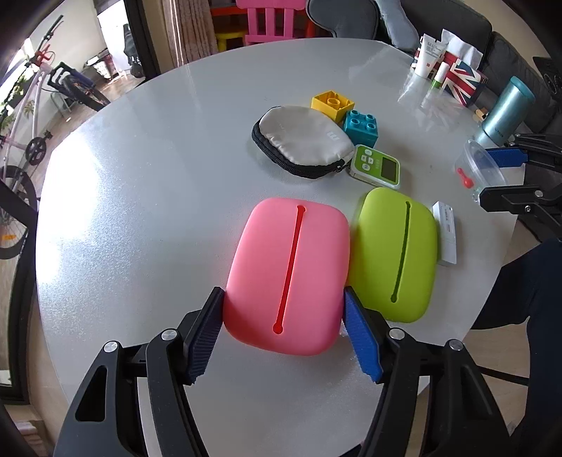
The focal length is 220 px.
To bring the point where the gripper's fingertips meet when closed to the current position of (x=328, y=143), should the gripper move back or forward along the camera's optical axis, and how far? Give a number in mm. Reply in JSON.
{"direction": "forward", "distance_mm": 30}

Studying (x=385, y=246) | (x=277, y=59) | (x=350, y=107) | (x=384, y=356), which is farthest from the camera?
(x=277, y=59)

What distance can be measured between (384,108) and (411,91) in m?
0.13

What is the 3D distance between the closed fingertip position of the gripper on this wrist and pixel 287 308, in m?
0.02

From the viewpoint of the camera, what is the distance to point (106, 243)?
0.461ft

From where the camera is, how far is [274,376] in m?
0.11

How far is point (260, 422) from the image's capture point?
0.10 m

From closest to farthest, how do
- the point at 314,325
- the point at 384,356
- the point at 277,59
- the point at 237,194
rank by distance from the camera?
1. the point at 384,356
2. the point at 314,325
3. the point at 237,194
4. the point at 277,59

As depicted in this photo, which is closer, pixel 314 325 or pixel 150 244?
pixel 314 325

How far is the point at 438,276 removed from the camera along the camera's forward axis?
0.460 ft

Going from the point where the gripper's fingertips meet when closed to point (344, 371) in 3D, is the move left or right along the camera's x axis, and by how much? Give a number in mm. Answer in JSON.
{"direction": "right", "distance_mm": 39}

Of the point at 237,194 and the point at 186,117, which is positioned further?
the point at 186,117

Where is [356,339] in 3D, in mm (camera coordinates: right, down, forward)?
(34, 47, 89)

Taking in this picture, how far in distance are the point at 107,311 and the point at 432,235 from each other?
0.26 meters

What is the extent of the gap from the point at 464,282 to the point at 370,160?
14.0 cm

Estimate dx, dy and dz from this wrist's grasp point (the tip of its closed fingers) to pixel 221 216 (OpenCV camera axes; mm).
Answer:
(-45, -51, 22)

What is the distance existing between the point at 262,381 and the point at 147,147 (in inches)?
9.32

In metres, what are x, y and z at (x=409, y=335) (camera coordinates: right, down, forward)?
(0.051, 0.040, 0.071)

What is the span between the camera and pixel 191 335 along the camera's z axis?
75 millimetres

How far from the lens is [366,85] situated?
0.24 metres

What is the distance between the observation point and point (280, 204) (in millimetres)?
138

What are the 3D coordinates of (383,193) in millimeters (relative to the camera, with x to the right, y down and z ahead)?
(75, -34, 149)

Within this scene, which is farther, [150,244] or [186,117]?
[186,117]

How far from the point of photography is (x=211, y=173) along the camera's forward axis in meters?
0.17

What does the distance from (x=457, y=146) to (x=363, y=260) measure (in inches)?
10.02

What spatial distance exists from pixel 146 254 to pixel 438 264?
0.758 feet

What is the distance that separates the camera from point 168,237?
145 mm
